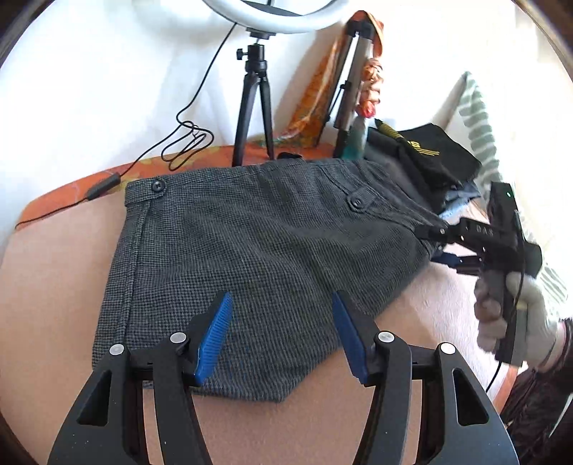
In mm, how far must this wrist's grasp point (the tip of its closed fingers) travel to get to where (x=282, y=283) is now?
54

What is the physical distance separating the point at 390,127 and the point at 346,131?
123mm

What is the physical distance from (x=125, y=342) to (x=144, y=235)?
0.383ft

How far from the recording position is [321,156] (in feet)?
1.37

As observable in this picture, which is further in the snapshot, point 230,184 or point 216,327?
point 230,184

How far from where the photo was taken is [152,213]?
0.22 meters

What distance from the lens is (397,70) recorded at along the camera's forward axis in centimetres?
36.9

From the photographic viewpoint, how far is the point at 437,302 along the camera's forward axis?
224mm

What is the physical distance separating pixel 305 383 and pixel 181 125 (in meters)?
0.41

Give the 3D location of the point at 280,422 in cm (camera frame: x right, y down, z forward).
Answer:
(-0.1, 14.4, 12.6)

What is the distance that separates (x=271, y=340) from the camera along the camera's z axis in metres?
0.16

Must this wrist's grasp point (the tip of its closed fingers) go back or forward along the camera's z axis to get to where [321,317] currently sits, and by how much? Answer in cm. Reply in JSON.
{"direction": "forward", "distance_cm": 4.0}

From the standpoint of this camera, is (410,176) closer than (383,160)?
Yes

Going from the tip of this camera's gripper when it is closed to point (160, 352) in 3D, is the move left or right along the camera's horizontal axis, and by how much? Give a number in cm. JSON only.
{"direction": "left", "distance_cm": 4.4}

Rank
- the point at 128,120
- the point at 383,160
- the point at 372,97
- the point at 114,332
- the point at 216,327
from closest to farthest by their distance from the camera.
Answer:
the point at 216,327, the point at 114,332, the point at 128,120, the point at 372,97, the point at 383,160

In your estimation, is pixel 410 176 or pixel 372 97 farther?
pixel 410 176

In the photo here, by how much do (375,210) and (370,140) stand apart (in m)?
0.24

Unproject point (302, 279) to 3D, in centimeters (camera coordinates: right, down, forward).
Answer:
(1.7, 3.7, 18.7)

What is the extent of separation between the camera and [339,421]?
0.423 feet

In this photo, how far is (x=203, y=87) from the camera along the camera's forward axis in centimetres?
28.9

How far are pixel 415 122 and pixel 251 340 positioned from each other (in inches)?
28.43

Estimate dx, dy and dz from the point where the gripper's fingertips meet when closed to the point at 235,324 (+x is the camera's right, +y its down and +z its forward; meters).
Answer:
(-0.036, 0.034, 0.030)

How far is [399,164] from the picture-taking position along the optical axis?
14.93 inches

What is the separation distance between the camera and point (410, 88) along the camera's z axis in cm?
42.3

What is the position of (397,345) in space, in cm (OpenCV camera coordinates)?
(4.3, 4.0, 6.7)

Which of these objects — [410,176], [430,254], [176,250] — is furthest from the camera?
[410,176]

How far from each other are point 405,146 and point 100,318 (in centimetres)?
51.6
